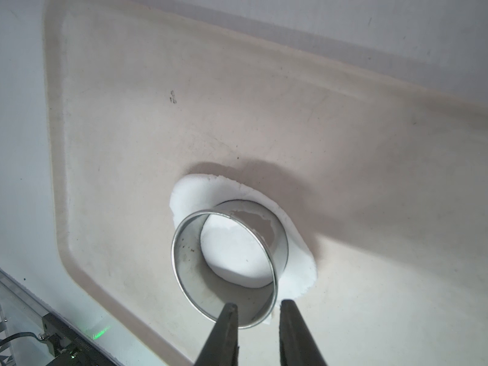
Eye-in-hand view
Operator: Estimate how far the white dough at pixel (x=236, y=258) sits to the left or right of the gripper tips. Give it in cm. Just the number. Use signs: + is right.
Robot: -0.8
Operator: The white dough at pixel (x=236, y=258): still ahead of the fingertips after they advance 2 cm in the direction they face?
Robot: Yes
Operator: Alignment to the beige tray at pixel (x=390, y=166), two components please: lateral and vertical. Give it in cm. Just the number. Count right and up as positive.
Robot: (6.9, 5.2)
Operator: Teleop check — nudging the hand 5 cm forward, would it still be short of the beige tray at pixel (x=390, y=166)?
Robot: No
